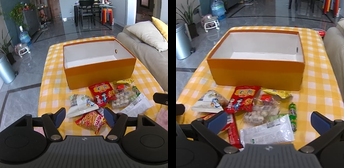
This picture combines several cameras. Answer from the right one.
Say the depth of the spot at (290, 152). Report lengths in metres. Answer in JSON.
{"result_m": 0.053}

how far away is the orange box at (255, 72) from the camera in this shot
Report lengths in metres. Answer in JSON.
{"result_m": 0.381}

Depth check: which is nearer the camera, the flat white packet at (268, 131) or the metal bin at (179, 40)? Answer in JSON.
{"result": "flat white packet"}

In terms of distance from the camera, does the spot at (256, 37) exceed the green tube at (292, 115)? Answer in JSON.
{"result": true}

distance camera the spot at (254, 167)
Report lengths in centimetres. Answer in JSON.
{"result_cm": 4.5}

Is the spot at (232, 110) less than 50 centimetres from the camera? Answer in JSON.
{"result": true}

